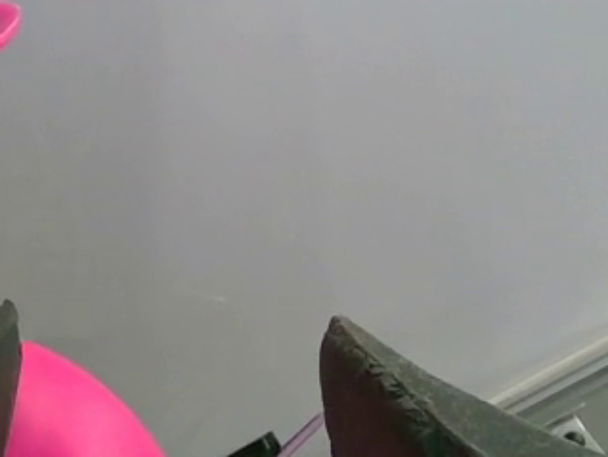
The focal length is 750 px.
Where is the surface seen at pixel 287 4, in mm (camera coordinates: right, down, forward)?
(-17, -222, 752)

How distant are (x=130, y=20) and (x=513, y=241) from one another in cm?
47.7

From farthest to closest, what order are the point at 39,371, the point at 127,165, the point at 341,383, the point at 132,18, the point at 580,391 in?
1. the point at 580,391
2. the point at 127,165
3. the point at 132,18
4. the point at 39,371
5. the point at 341,383

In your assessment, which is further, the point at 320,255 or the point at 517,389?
the point at 517,389

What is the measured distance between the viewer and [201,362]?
0.90 m

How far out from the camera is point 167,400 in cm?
91.7

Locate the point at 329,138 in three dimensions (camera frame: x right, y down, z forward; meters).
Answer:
(0.025, -0.095, 0.808)

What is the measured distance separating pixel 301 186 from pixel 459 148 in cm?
16.9

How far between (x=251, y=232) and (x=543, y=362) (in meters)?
0.38

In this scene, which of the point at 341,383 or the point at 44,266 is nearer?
the point at 341,383

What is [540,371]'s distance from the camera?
94.1 centimetres

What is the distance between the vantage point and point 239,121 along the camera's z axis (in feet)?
2.60

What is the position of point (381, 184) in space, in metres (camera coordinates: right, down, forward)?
(0.080, -0.047, 0.833)

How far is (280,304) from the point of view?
87.8 cm

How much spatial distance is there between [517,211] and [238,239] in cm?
30.2

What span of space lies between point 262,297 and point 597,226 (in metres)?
0.37

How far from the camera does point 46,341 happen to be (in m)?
0.88

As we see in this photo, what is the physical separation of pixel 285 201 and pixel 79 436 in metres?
0.69

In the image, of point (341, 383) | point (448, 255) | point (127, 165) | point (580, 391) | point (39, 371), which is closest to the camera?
point (341, 383)

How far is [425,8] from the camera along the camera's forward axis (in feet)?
2.51

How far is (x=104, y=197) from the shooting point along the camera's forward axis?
81.3cm

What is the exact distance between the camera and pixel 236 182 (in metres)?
0.82

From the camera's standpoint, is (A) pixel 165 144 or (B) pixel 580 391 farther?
(B) pixel 580 391
